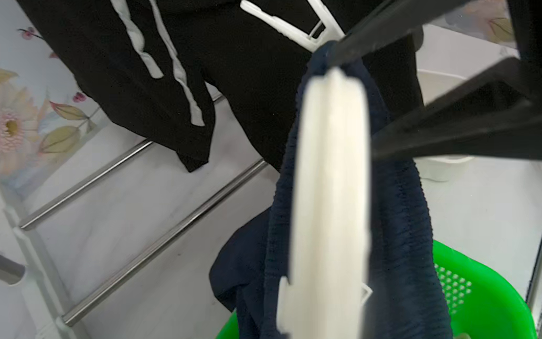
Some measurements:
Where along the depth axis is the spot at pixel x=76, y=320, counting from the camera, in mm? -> 455 mm
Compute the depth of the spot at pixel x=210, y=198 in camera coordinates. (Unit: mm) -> 537 mm
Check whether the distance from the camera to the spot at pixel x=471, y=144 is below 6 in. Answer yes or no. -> Yes
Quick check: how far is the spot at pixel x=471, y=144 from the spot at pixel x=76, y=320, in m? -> 0.483 m
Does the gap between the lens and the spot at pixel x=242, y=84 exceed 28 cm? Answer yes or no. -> Yes
